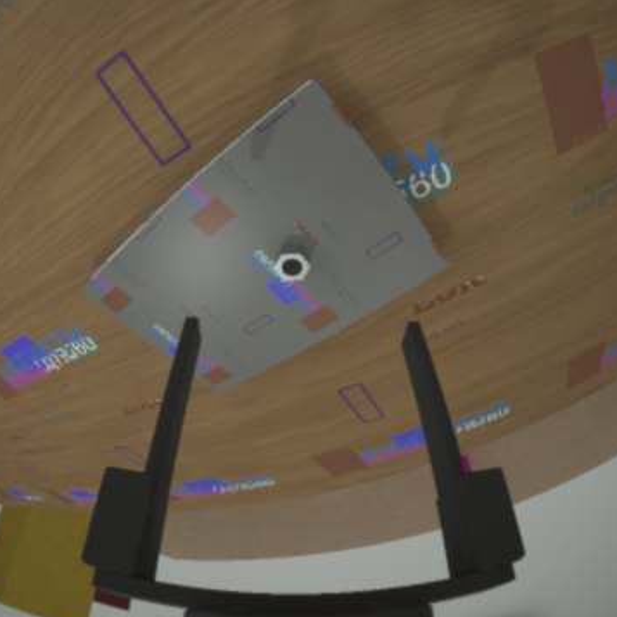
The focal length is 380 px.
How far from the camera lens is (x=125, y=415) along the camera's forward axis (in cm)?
39.7

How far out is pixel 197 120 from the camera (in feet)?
0.636

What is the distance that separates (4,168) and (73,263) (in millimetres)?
92

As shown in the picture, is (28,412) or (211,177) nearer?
(211,177)

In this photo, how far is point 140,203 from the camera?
227mm

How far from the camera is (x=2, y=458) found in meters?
0.555

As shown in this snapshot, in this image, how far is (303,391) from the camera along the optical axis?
0.362m

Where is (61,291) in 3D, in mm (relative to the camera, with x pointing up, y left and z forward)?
(9, 205, 275)

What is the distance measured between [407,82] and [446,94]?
26 mm

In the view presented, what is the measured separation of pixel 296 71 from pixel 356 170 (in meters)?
0.064

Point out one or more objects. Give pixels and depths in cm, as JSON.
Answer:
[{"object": "nut", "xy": [292, 270], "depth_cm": 23.7}, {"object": "book", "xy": [242, 237], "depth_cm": 22.5}]

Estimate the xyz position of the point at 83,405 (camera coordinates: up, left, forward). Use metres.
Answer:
(-0.121, 0.258, 0.388)

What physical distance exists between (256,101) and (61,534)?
8.263 feet

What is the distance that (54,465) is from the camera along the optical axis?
0.532m

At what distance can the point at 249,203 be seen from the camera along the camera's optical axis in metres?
0.210

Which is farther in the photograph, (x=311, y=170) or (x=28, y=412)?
(x=28, y=412)

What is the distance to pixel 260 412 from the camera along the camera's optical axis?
0.385 metres
